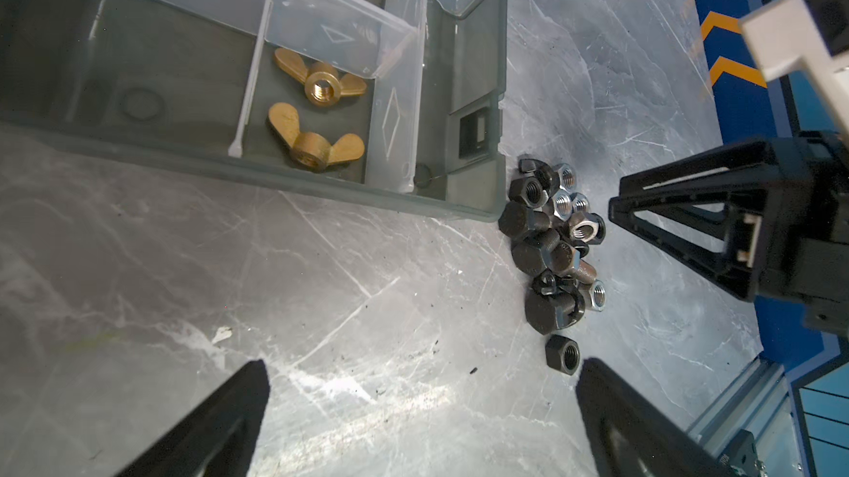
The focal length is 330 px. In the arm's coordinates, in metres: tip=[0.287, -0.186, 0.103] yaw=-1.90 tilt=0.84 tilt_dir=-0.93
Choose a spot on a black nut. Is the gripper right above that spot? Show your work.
Black nut: pixel (563, 354)
Spot straight below the gripper: (329, 328)
Error right in the image ≈ 0.172 m
Error up in the image ≈ -0.033 m
Image right, in the arm's axes = (cos(yaw), sin(yaw)) = (cos(-1.90), sin(-1.90)) = (-0.323, -0.946)
Image up, in the arm's axes = (-sin(yaw), cos(yaw)) = (0.946, -0.323)
Move = error right × image right + error up × image up = 0.172 × (-0.323, -0.946) + (-0.033) × (0.946, -0.323) = (-0.087, -0.152) m
Target = tip + move = (0.287, -0.186) + (-0.087, -0.152) = (0.200, -0.338) m
Length of the move = √((-0.087)² + (-0.152)²) = 0.175 m
Lined up (within 0.02 m)? 0.175 ≥ 0.02, so no
